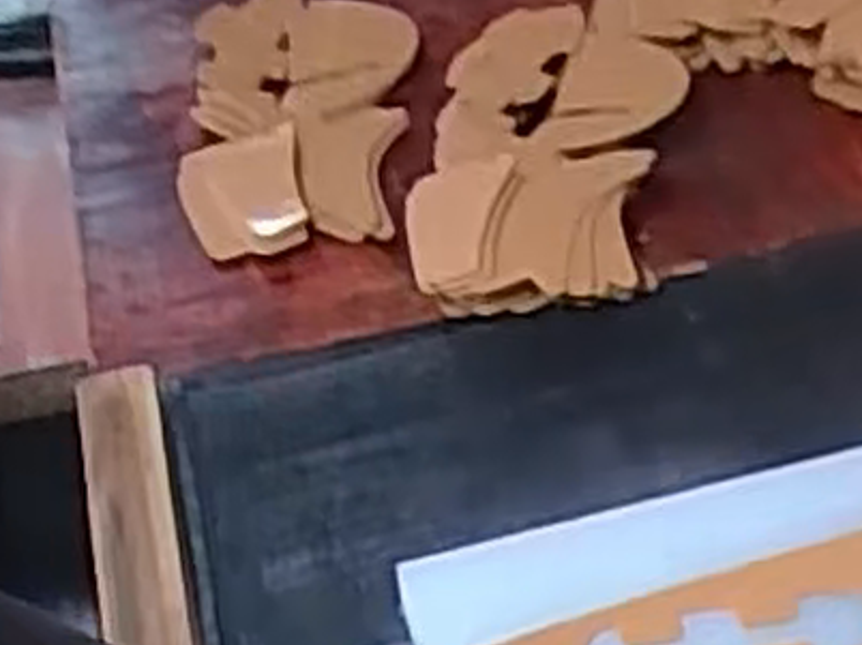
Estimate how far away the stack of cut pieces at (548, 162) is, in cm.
79.4
